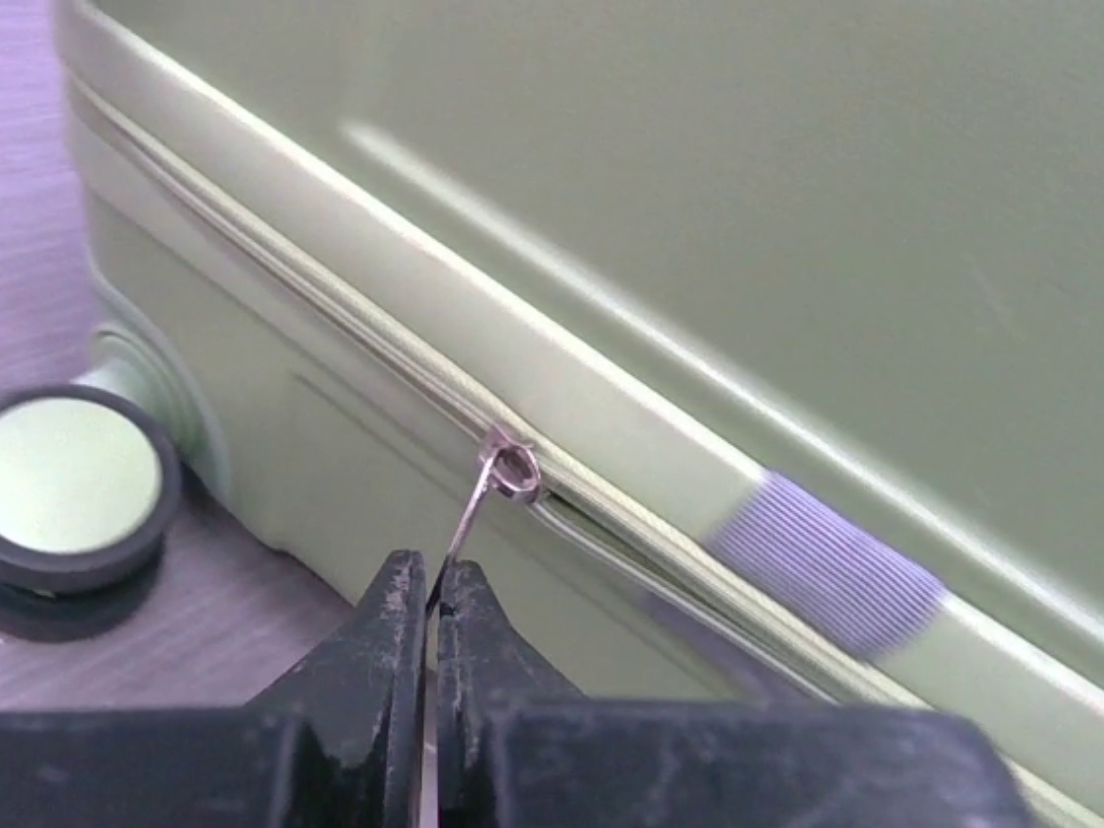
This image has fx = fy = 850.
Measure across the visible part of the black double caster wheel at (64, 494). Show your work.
Real size ≈ 7.0 cm
Opposite edges: (43, 389), (92, 636)
Apparent size = sqrt((92 - 43)^2 + (636 - 389)^2) = 252 px
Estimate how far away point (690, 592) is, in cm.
14.6
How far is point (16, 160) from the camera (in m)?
0.358
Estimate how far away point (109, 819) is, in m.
0.032
